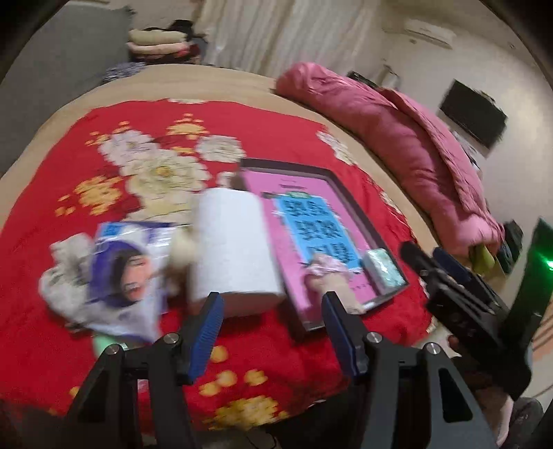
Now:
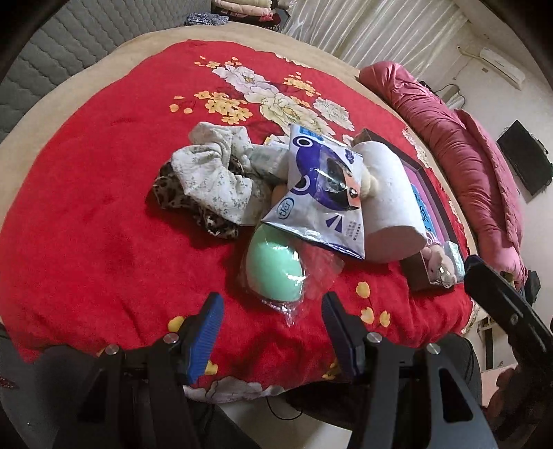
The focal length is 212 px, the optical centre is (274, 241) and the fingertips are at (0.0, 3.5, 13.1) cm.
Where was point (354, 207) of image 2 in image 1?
[137, 300]
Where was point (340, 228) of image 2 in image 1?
[130, 321]
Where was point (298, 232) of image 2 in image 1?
[104, 330]
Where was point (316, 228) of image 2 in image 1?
[113, 325]
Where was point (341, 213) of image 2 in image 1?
[128, 308]
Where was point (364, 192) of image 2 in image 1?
[177, 266]
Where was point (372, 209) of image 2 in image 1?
[195, 277]
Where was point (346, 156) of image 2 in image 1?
[147, 239]
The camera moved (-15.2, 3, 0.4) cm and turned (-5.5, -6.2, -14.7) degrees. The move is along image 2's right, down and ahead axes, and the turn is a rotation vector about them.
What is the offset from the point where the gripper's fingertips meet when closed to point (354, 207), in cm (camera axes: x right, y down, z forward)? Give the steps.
In image 1: (137, 300)
Lens distortion: too large to triangulate
Depth by eye: about 14.0 cm
Right of the camera: about 5.6 cm
Down from the camera: about -2.4 cm
Offset = (right, down, depth) - fingertips = (5.6, -2.4, 14.0) - (0.0, 3.5, 13.1) = (5.6, -5.9, 0.9) cm
Between the fingers? no
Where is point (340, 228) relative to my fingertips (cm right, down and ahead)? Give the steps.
In image 1: (130, 321)
Lens distortion: too large to triangulate
Depth by eye: about 14.1 cm
Right of the camera = (x - centre x) * depth / focal length = (340 - 274) * 14.1 / 212 = 4.4 cm
Down from the camera = (y - centre y) * depth / focal length = (228 - 241) * 14.1 / 212 = -0.9 cm
Offset = (right, down, depth) - fingertips = (4.4, -0.9, 14.1) - (0.0, 3.5, 13.1) = (4.4, -4.4, 1.0) cm
Between the fingers? no
